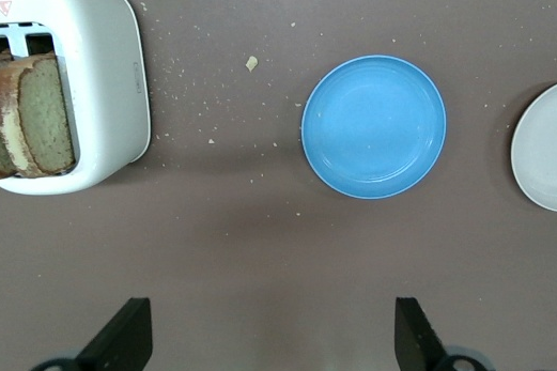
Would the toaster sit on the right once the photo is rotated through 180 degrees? Yes.
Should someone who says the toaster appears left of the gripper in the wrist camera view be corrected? No.
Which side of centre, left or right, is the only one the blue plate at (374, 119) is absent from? Left.
